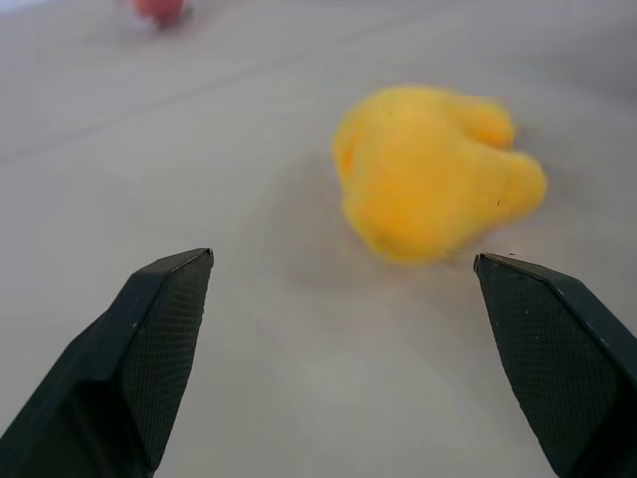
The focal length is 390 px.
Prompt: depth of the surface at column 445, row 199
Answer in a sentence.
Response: The distance between the lens and the surface at column 445, row 199 is 15.2 centimeters.

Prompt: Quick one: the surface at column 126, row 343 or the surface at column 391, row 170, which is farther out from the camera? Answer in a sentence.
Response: In terms of distance to the camera, between the surface at column 391, row 170 and the surface at column 126, row 343 the larger belongs to the surface at column 391, row 170.

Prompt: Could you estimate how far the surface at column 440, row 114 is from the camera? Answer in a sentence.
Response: The surface at column 440, row 114 has a depth from the camera of 15.9 centimeters.

